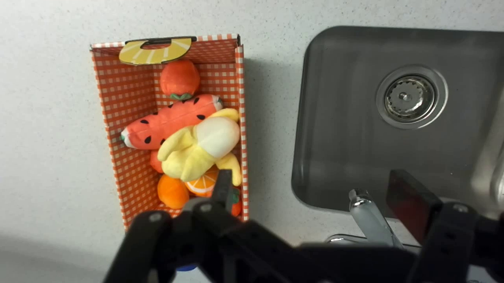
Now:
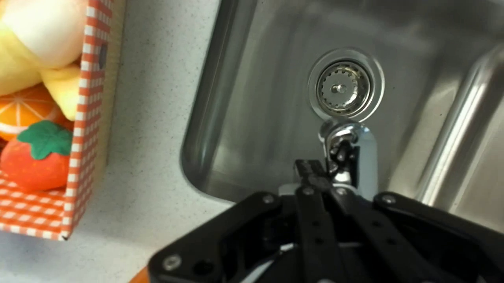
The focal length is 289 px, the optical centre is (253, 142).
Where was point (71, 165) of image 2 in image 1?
[245, 212]
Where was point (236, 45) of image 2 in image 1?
[312, 86]
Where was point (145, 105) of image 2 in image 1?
[264, 158]
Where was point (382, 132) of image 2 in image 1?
[453, 127]
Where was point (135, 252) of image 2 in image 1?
hidden
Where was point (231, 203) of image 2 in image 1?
[330, 210]
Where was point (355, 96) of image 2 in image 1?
[421, 101]
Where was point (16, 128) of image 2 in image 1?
[204, 189]
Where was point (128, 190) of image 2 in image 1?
[263, 209]
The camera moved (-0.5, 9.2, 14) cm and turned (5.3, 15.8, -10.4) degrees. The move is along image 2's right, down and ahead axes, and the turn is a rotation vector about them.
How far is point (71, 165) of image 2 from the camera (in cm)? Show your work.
In image 1: (245, 212)
Lens distortion: small
Without the rotation = (245, 212) rotated by (-5.3, -15.8, 10.4) degrees = (145, 235)
Disparity in x = 145 - 71 = 74 px
Pixels from centre = 145 - 253 = -108 px
Depth = (focal length * move right - pixels from centre * move ahead) / disparity = (289 * (-0.5) - (-108) * 14) / 74 = (-144.5 - (-1512)) / 74 = 1367.5 / 74 = 18.5 cm
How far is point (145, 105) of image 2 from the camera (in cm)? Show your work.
In image 1: (264, 158)
Lens distortion: small
Without the rotation = (264, 158) rotated by (-5.3, -15.8, 10.4) degrees = (177, 180)
Disparity in y = 180 - 105 = 75 px
Pixels from centre = 180 - 142 = 38 px
Depth = (focal length * move down - pixels from centre * move ahead) / disparity = (289 * 9.2 - 38 * 14) / 75 = (2658.8 - 532) / 75 = 2126.8 / 75 = 28.4 cm
